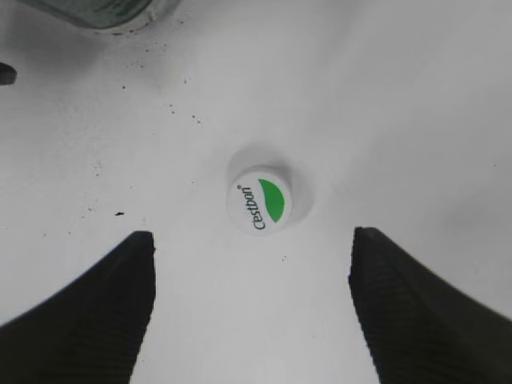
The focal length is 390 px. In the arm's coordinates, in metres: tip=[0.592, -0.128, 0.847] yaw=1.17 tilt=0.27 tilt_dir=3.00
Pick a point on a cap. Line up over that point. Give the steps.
Cap: pixel (260, 199)
Spot straight below the gripper: (260, 213)
Offset right in the image ≈ 0.000 m
Offset up in the image ≈ 0.007 m
Image right, in the arm's axes = (cos(yaw), sin(yaw)) = (cos(1.17), sin(1.17)) = (0.390, 0.921)
Image up, in the arm's axes = (-sin(yaw), cos(yaw)) = (-0.921, 0.390)
Move = offset right × image right + offset up × image up = 0.000 × (0.390, 0.921) + 0.007 × (-0.921, 0.390) = (-0.006, 0.003) m
Goal = tip + move = (0.592, -0.128) + (-0.006, 0.003) = (0.586, -0.125) m
Length of the move = √((-0.006)² + 0.003²) = 0.007 m
Lined up to begin with (within 0.02 m)? 0.007 < 0.02, so yes
